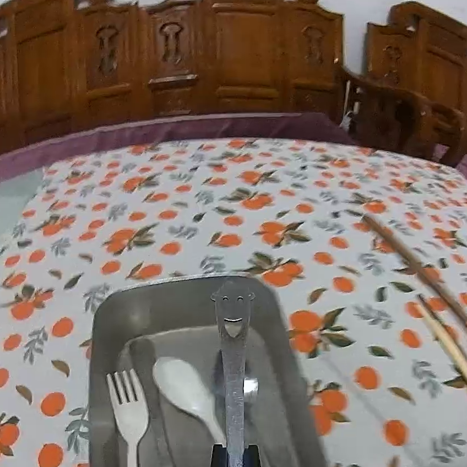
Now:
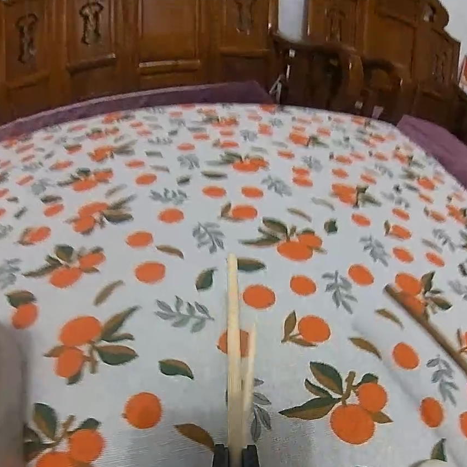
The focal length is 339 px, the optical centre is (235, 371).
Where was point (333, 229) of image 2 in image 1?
[444, 265]
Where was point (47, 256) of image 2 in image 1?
[249, 259]
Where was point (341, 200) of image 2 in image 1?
[442, 242]
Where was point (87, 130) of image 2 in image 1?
[220, 152]
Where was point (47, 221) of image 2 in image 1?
[232, 230]
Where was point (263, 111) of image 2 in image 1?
[361, 154]
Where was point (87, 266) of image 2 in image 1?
[290, 273]
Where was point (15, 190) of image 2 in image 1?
[177, 196]
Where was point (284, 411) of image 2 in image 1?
[444, 382]
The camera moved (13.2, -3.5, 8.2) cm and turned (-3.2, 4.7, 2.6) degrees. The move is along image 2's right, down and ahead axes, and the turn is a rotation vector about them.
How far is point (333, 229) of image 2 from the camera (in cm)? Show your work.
Match in image 1: (444, 265)
Lens distortion: too large to triangulate
Depth by eye ≈ 26.8 cm
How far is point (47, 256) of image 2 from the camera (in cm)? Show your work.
Match in image 1: (249, 259)
Lens distortion: too large to triangulate
Depth by eye ≈ 22.9 cm
